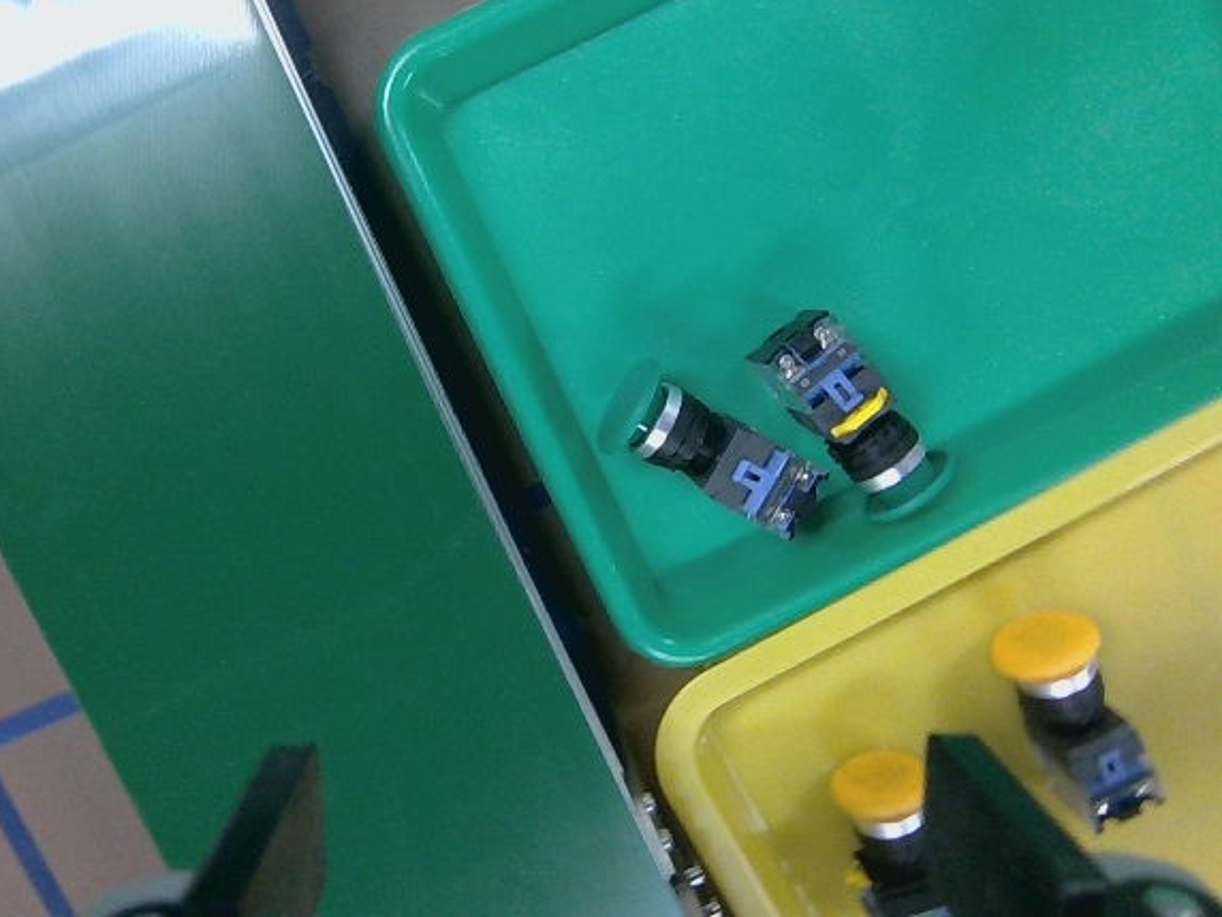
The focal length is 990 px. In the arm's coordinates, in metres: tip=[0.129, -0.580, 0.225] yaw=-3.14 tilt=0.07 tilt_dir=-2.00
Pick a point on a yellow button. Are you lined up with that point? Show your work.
Yellow button: pixel (1047, 644)
Going straight down, the gripper lands at: (561, 533)
Offset right in the picture ≈ 0.182 m
Offset up in the picture ≈ -0.046 m
Picture right, in the arm's axes = (cos(yaw), sin(yaw)) = (cos(-3.14), sin(-3.14)) = (-1.000, -0.002)
Picture up, in the arm's axes = (-sin(yaw), cos(yaw)) = (0.002, -1.000)
Move = offset right × picture right + offset up × picture up = 0.182 × (-1.000, -0.002) + (-0.046) × (0.002, -1.000) = (-0.182, 0.046) m
New position = tip + move = (0.129, -0.580) + (-0.182, 0.046) = (-0.053, -0.534) m
Length of the move = √((-0.182)² + 0.046²) = 0.188 m
Lined up (within 0.02 m)? 0.188 ≥ 0.02, so no
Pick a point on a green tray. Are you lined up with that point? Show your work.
Green tray: pixel (926, 116)
Going straight down, the gripper lands at: (561, 533)
Offset right in the picture ≈ 0.141 m
Offset up in the picture ≈ 0.153 m
Picture right, in the arm's axes = (cos(yaw), sin(yaw)) = (cos(-3.14), sin(-3.14)) = (-1.000, -0.002)
Picture up, in the arm's axes = (-sin(yaw), cos(yaw)) = (0.002, -1.000)
Move = offset right × picture right + offset up × picture up = 0.141 × (-1.000, -0.002) + 0.153 × (0.002, -1.000) = (-0.141, -0.153) m
New position = tip + move = (0.129, -0.580) + (-0.141, -0.153) = (-0.012, -0.733) m
Length of the move = √((-0.141)² + (-0.153)²) = 0.208 m
Lined up (within 0.02 m)? 0.208 ≥ 0.02, so no
